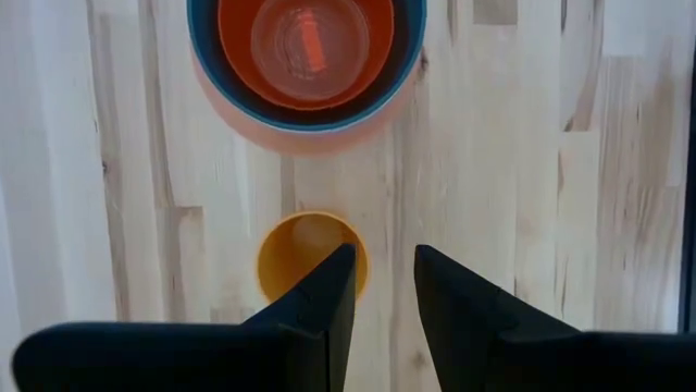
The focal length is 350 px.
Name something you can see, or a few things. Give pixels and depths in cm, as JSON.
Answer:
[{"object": "glossy red bowl", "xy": [306, 49], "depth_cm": 32.1}, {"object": "small orange cup", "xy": [302, 250], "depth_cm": 34.0}]

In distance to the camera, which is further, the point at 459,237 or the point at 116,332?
the point at 459,237

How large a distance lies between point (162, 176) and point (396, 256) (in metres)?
0.234

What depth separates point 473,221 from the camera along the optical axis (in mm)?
348

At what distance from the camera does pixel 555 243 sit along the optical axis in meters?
0.355

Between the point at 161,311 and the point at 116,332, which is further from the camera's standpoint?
the point at 161,311

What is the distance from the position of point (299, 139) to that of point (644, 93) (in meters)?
0.354

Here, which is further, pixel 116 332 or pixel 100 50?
pixel 100 50

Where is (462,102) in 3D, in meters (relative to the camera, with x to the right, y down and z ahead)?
(0.109, -0.094, 0.342)

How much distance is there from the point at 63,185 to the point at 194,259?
0.135 metres

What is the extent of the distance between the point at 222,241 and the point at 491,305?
308mm

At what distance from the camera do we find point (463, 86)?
341 mm

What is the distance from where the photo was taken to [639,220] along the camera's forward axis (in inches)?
14.32

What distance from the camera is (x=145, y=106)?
32.2 centimetres

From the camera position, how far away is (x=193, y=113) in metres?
0.326

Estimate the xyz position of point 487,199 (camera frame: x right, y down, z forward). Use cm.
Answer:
(13.5, 0.0, 34.8)

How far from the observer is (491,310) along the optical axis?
65mm

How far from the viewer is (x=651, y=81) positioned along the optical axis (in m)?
0.357
